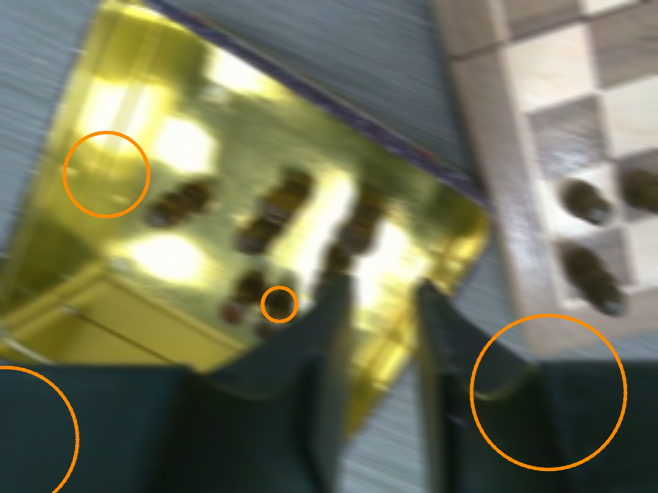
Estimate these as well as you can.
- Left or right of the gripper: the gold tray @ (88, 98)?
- left
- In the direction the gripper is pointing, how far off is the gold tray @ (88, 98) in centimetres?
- 8.3 cm
